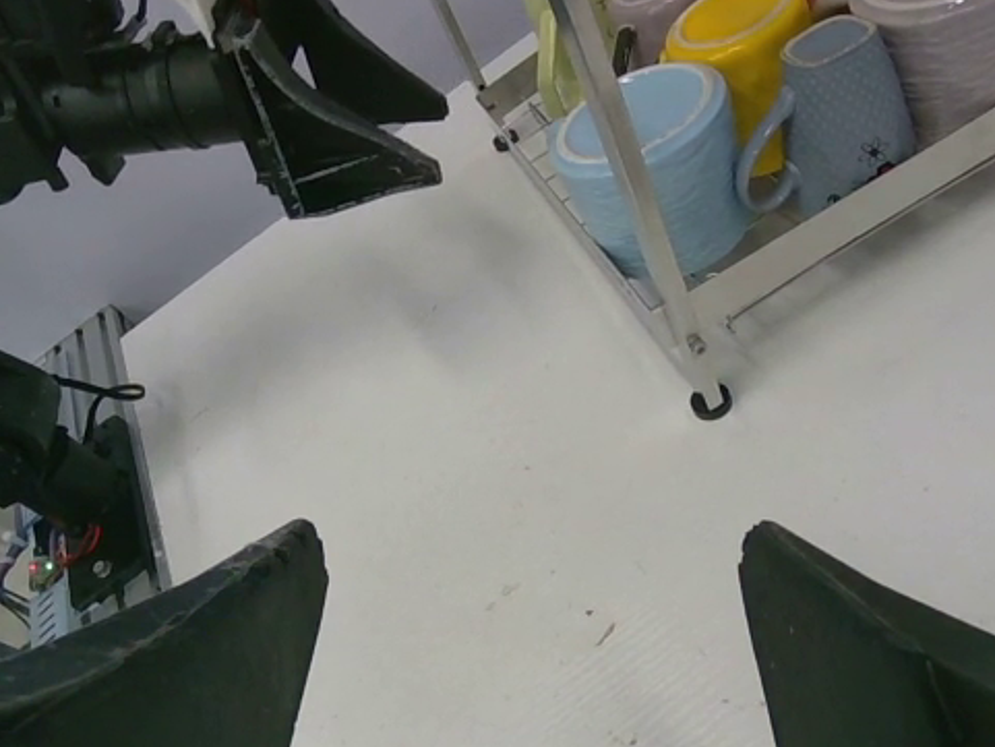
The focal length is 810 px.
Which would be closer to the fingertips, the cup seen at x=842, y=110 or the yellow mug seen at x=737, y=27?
cup
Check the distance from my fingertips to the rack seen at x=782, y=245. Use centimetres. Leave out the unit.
32.5
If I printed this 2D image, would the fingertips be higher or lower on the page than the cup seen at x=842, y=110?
lower
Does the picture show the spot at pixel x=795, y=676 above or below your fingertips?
below
